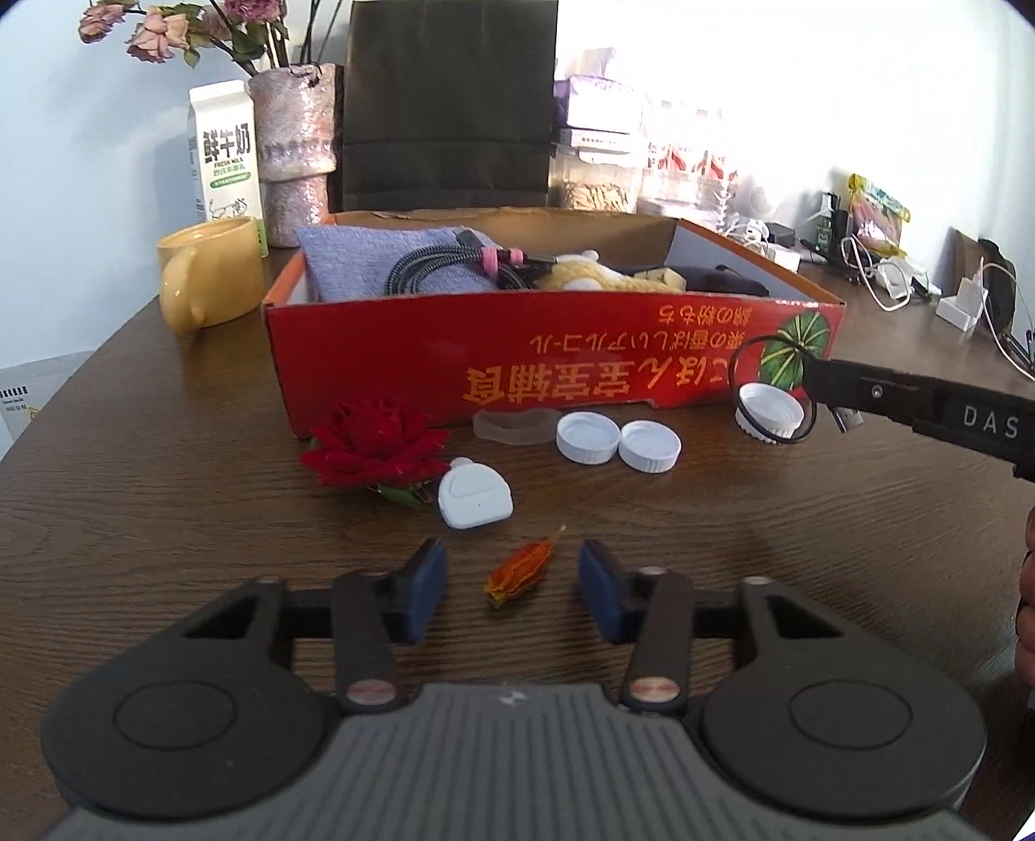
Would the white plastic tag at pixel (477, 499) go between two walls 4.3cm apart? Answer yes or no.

Yes.

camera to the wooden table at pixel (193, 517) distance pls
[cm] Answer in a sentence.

The distance between the lens and the wooden table at pixel (193, 517) is 17.7cm.

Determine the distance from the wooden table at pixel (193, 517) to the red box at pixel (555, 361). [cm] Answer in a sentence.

The direct distance between the wooden table at pixel (193, 517) and the red box at pixel (555, 361) works out to 18.2cm.

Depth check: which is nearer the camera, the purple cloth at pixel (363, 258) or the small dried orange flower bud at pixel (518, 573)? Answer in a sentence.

Of the small dried orange flower bud at pixel (518, 573) and the purple cloth at pixel (363, 258), the one nearer the lens is the small dried orange flower bud.

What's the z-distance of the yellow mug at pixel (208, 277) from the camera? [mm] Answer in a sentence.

The estimated depth of the yellow mug at pixel (208, 277) from the camera is 313mm.

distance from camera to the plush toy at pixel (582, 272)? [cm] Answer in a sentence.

The plush toy at pixel (582, 272) sits 26.6cm from the camera.

